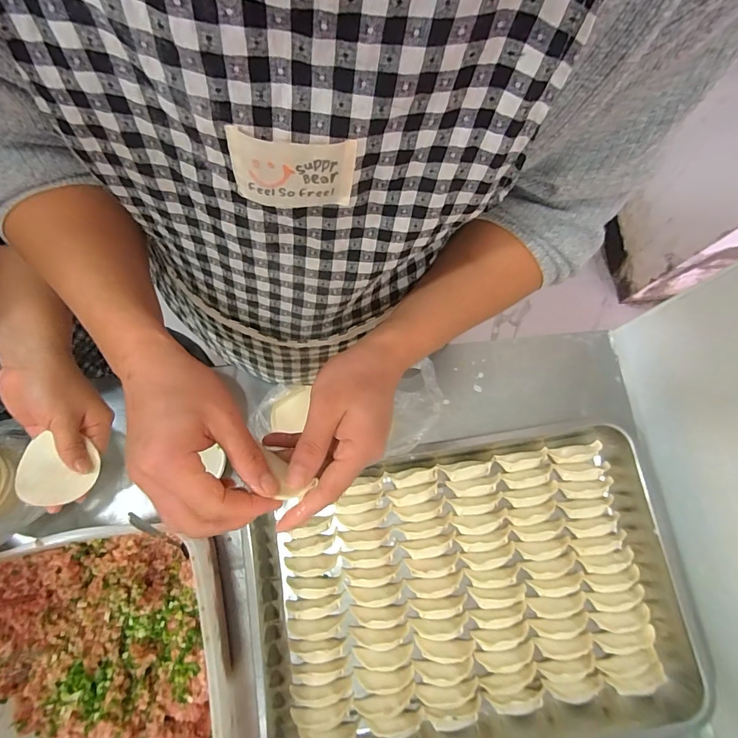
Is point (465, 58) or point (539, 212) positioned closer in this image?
point (465, 58)

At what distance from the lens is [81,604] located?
15.71 inches

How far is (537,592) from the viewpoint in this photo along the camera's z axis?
0.485m

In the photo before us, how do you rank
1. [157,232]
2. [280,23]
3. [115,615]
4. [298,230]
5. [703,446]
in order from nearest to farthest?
[280,23] < [298,230] < [157,232] < [115,615] < [703,446]

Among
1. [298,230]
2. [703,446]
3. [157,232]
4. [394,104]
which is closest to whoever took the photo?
[394,104]

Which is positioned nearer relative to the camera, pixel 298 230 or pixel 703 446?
pixel 298 230

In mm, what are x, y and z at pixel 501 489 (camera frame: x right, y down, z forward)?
(169, 158, 519)

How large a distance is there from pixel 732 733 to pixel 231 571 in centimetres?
60.4

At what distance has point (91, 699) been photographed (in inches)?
15.49

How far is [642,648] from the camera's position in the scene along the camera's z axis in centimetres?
46.2

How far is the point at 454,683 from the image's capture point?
1.442ft

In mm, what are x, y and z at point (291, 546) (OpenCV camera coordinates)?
(-95, 218, 471)

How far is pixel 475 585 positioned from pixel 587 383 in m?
0.323

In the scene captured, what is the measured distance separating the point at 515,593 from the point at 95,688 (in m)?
0.485

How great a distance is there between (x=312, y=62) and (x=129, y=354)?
194 millimetres

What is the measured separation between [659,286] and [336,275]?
59.73 inches

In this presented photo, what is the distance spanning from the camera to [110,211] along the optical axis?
0.988ft

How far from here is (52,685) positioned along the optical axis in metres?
0.384

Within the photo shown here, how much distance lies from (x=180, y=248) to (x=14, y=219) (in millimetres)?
112

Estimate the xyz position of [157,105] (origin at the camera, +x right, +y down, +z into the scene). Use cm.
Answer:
(-10.1, -12.4, 19.4)

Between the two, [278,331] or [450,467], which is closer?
[278,331]

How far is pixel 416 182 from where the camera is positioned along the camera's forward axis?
0.779 ft

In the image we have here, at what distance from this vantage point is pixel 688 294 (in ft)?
1.579
